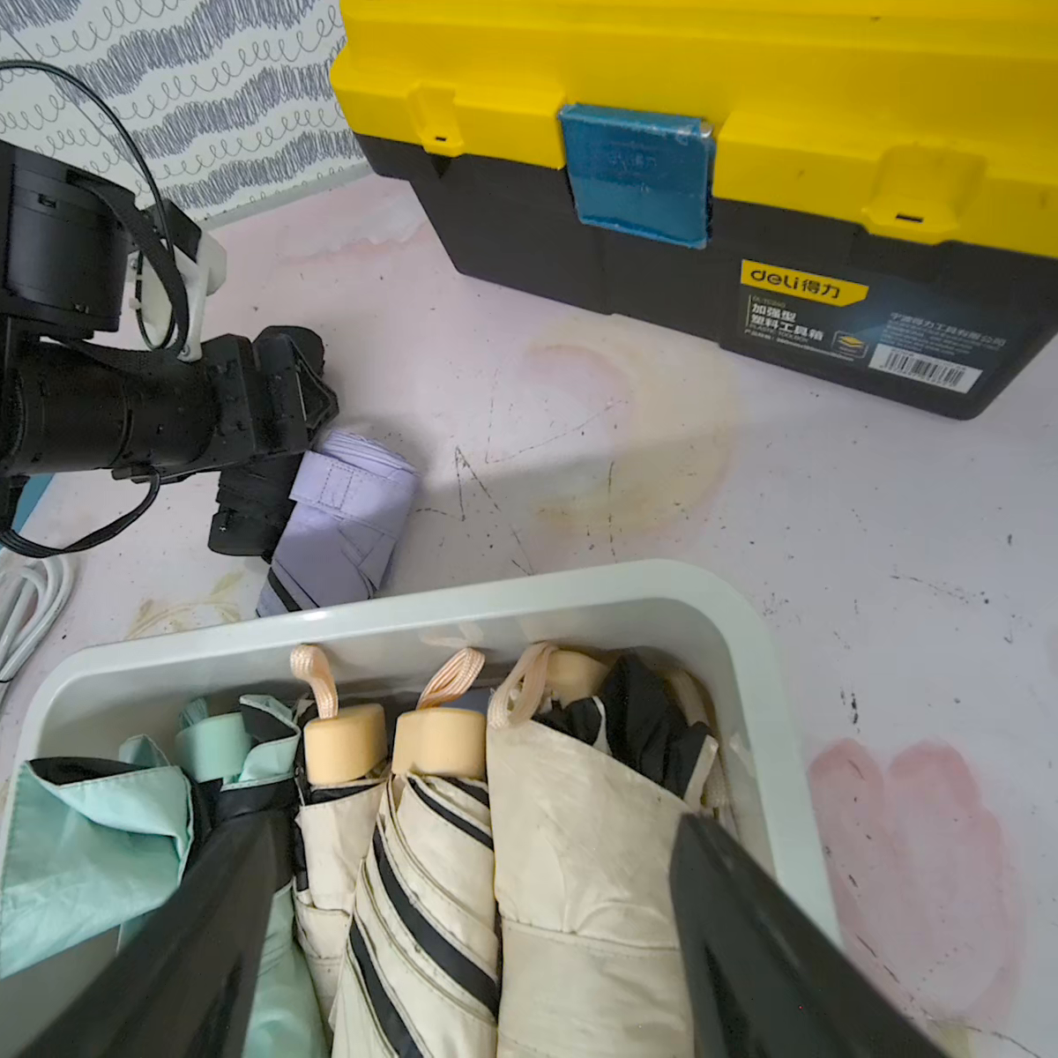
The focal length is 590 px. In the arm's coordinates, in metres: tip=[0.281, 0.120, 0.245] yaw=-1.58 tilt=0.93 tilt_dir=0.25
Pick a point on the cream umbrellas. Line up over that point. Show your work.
Cream umbrellas: at (581, 823)
Where the gripper would land: (577, 833)
Offset right in the image ≈ 0.001 m
Offset up in the image ≈ 0.002 m
Image right, in the arm's axes = (cos(yaw), sin(yaw)) = (cos(-1.58), sin(-1.58)) = (-0.009, -1.000)
Image up, in the arm's axes = (-sin(yaw), cos(yaw)) = (1.000, -0.009)
Move = offset right * image right + offset up * image up = 0.001 * (-0.009, -1.000) + 0.002 * (1.000, -0.009) = (0.002, -0.001) m
New position = tip + move = (0.281, 0.120) + (0.002, -0.001) = (0.283, 0.119) m
Length of the move = sqrt(0.002^2 + (-0.001)^2) = 0.002 m
Lined up before the move (within 0.02 m)? 0.002 < 0.02, so yes
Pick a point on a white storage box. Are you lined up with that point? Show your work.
White storage box: at (450, 613)
Where the gripper would land: (577, 833)
Offset right in the image ≈ -0.036 m
Offset up in the image ≈ 0.063 m
Image right, in the arm's axes = (cos(yaw), sin(yaw)) = (cos(-1.58), sin(-1.58)) = (-0.009, -1.000)
Image up, in the arm's axes = (-sin(yaw), cos(yaw)) = (1.000, -0.009)
Move = offset right * image right + offset up * image up = -0.036 * (-0.009, -1.000) + 0.063 * (1.000, -0.009) = (0.063, 0.035) m
New position = tip + move = (0.281, 0.120) + (0.063, 0.035) = (0.344, 0.155) m
Length of the move = sqrt(0.063^2 + 0.035^2) = 0.072 m
Lined up (within 0.02 m)? 0.072 >= 0.02, so no
